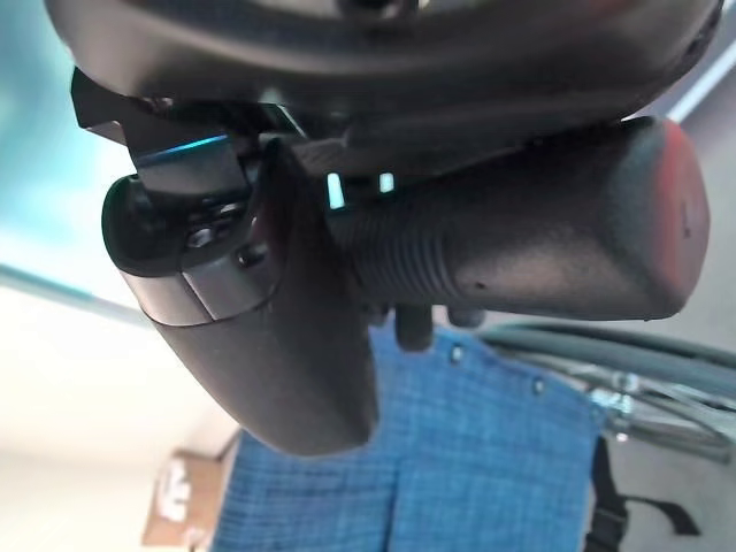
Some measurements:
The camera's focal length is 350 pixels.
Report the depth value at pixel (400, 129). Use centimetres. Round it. approximately 6 cm
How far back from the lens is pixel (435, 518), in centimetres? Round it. approximately 20 cm
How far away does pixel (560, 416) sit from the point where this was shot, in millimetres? approximately 296 mm
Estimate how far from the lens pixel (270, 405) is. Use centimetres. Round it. approximately 7 cm
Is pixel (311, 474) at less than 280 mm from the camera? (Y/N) Y
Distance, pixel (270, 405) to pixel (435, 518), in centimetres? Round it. approximately 18 cm
